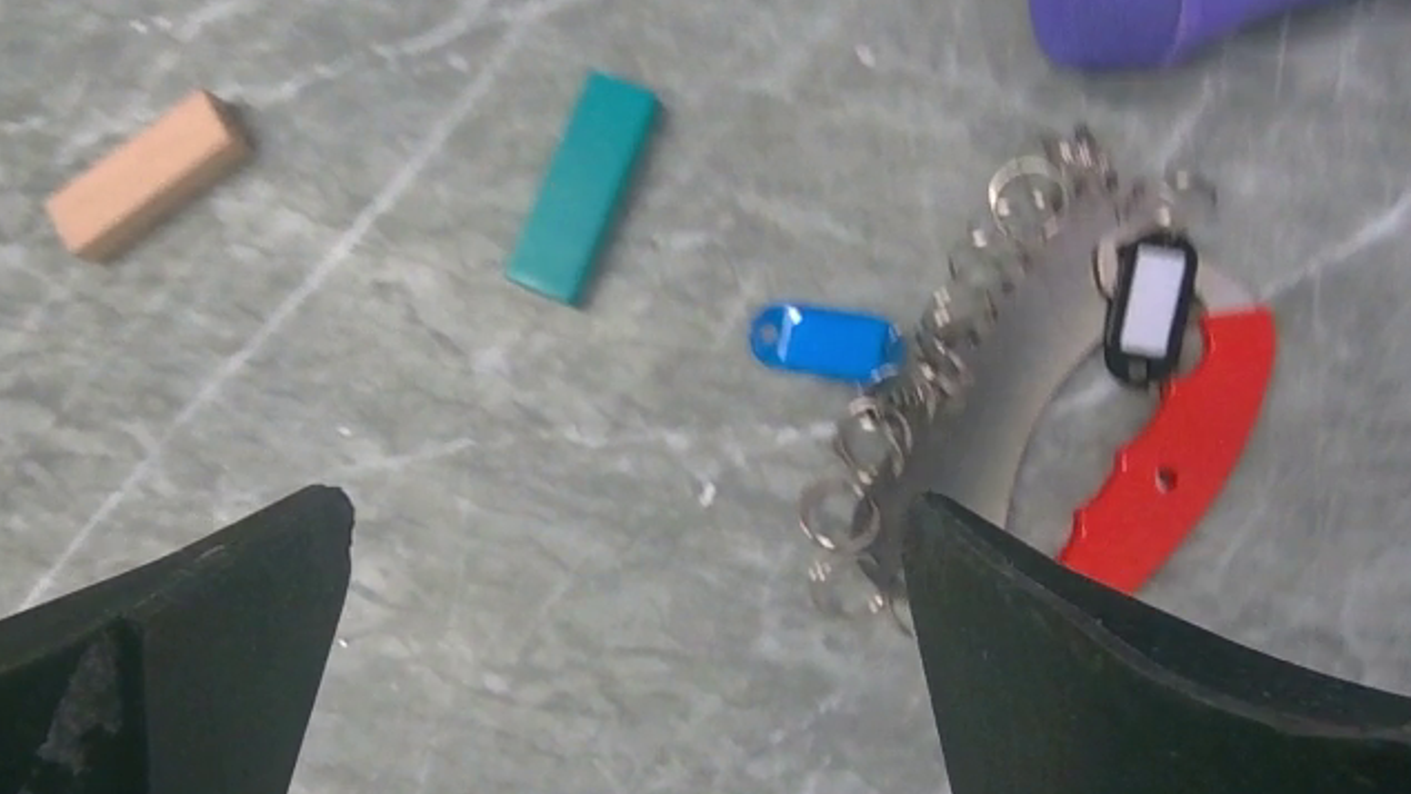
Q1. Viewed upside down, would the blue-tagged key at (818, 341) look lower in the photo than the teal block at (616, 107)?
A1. no

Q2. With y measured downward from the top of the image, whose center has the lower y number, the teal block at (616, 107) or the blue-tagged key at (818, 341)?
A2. the teal block

